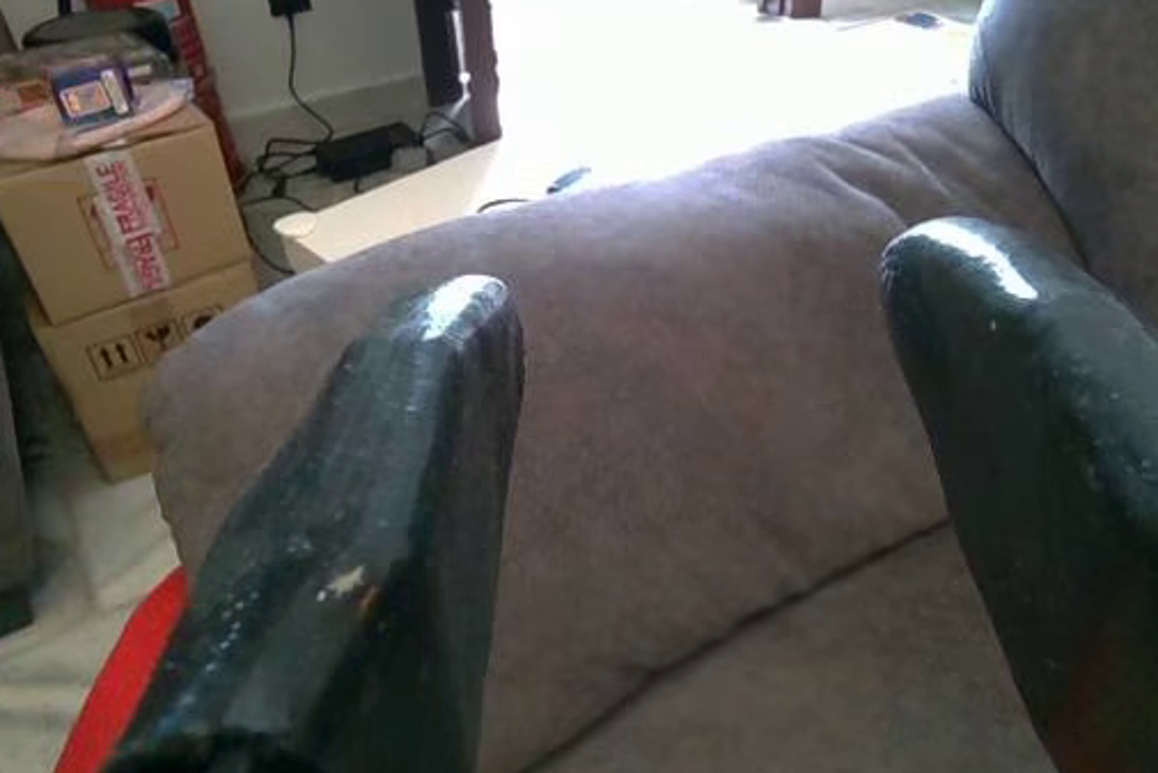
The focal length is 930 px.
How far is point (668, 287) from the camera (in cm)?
48.3
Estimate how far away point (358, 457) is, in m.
0.06
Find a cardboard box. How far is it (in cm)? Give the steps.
Location: (111, 225)
Edges: (94, 152), (141, 294)
Apparent size = √((141 − 94)² + (294 − 152)²) = 150 px
Actual size ≈ 16.7 cm
Distance = focal length × actual size / apparent size = 930 × 16.7 / 150 = 103.5 cm
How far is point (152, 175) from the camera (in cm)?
100.2
